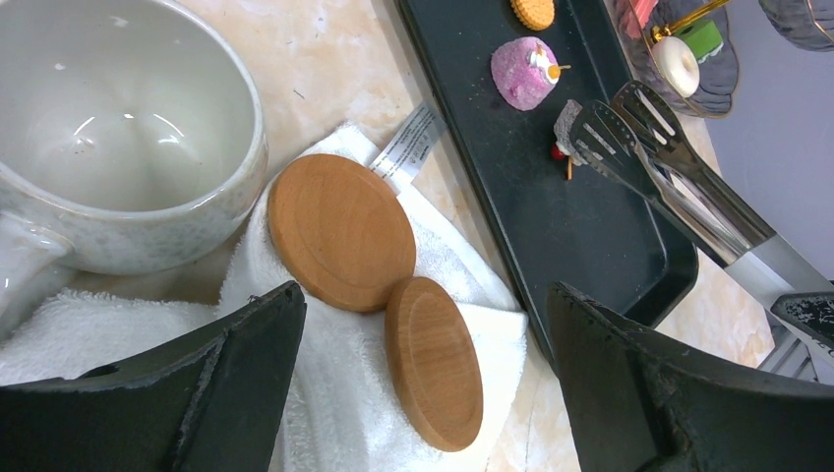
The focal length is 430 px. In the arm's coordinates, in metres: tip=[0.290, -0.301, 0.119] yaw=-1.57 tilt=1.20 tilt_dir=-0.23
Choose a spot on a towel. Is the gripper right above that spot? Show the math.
Towel: at (345, 432)
Spot straight below the gripper: (353, 307)
Offset right in the image ~ -0.014 m
Offset up in the image ~ -0.049 m
Image right, in the arm's axes = (cos(yaw), sin(yaw)) = (cos(-1.57), sin(-1.57)) = (0.001, -1.000)
Image up, in the arm's axes = (-sin(yaw), cos(yaw)) = (1.000, 0.001)
Move = offset right * image right + offset up * image up = -0.014 * (0.001, -1.000) + (-0.049) * (1.000, 0.001) = (-0.049, 0.014) m
New position = tip + move = (0.290, -0.301) + (-0.049, 0.014) = (0.241, -0.287) m
Length of the move = sqrt((-0.049)**2 + 0.014**2) = 0.051 m
Lined up (within 0.02 m)? 0.051 >= 0.02, so no
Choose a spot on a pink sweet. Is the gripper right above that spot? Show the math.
Pink sweet: at (522, 84)
Spot straight below the gripper: (353, 307)
Offset right in the image ~ 0.135 m
Offset up in the image ~ 0.180 m
Image right, in the arm's axes = (cos(yaw), sin(yaw)) = (cos(-1.57), sin(-1.57)) = (0.001, -1.000)
Image up, in the arm's axes = (-sin(yaw), cos(yaw)) = (1.000, 0.001)
Move = offset right * image right + offset up * image up = 0.135 * (0.001, -1.000) + 0.180 * (1.000, 0.001) = (0.180, -0.135) m
New position = tip + move = (0.290, -0.301) + (0.180, -0.135) = (0.470, -0.436) m
Length of the move = sqrt(0.180**2 + (-0.135)**2) = 0.225 m
Lined up (within 0.02 m)? 0.225 >= 0.02, so no
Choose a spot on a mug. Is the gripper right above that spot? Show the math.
Mug: at (134, 138)
Spot straight below the gripper: (353, 307)
Offset right in the image ~ -0.101 m
Offset up in the image ~ 0.073 m
Image right, in the arm's axes = (cos(yaw), sin(yaw)) = (cos(-1.57), sin(-1.57)) = (0.001, -1.000)
Image up, in the arm's axes = (-sin(yaw), cos(yaw)) = (1.000, 0.001)
Move = offset right * image right + offset up * image up = -0.101 * (0.001, -1.000) + 0.073 * (1.000, 0.001) = (0.073, 0.101) m
New position = tip + move = (0.290, -0.301) + (0.073, 0.101) = (0.363, -0.200) m
Length of the move = sqrt(0.073**2 + 0.101**2) = 0.125 m
Lined up (within 0.02 m)? 0.125 >= 0.02, so no
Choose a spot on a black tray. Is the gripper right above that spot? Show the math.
Black tray: at (580, 233)
Spot straight below the gripper: (353, 307)
Offset right in the image ~ 0.220 m
Offset up in the image ~ 0.079 m
Image right, in the arm's axes = (cos(yaw), sin(yaw)) = (cos(-1.57), sin(-1.57)) = (0.001, -1.000)
Image up, in the arm's axes = (-sin(yaw), cos(yaw)) = (1.000, 0.001)
Move = offset right * image right + offset up * image up = 0.220 * (0.001, -1.000) + 0.079 * (1.000, 0.001) = (0.079, -0.220) m
New position = tip + move = (0.290, -0.301) + (0.079, -0.220) = (0.369, -0.521) m
Length of the move = sqrt(0.079**2 + (-0.220)**2) = 0.234 m
Lined up (within 0.02 m)? 0.234 >= 0.02, so no
